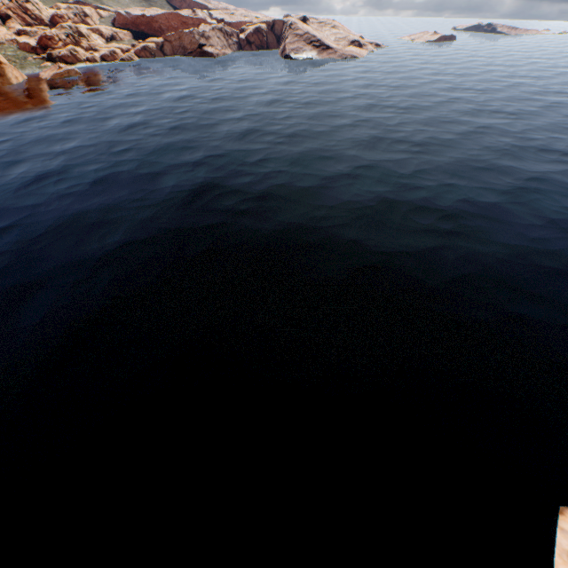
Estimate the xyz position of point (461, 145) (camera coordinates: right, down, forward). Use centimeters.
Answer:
(2626, -2047, 4212)

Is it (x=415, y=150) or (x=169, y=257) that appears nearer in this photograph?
(x=169, y=257)

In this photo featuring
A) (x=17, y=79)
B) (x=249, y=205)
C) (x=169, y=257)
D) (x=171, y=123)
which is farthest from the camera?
(x=17, y=79)

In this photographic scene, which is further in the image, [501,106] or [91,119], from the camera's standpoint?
[501,106]

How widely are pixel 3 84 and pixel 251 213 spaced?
8855 cm

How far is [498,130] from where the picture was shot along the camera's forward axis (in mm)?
47219

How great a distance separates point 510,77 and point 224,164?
304ft

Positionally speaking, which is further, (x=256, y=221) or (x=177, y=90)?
(x=177, y=90)

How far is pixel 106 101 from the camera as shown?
2357 inches

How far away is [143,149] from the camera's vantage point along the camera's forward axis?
4081cm

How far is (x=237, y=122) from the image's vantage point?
1959 inches

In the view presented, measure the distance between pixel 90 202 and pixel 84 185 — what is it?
15.1 ft

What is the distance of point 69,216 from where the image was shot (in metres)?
28.1

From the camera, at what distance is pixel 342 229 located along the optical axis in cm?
2672

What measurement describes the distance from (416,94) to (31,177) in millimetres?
74623

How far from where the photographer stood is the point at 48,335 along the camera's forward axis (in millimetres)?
18234

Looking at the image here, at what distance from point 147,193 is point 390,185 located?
90.5 ft

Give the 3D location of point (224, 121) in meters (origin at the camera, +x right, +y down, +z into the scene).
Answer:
(-10.49, -28.94, 50.47)

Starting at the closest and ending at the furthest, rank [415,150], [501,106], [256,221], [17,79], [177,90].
[256,221] → [415,150] → [501,106] → [177,90] → [17,79]

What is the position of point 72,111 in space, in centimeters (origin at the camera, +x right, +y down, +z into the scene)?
(-4064, -3314, 5453)

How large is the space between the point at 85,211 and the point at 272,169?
843 inches

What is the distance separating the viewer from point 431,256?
24.0 meters

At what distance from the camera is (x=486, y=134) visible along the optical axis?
4572cm
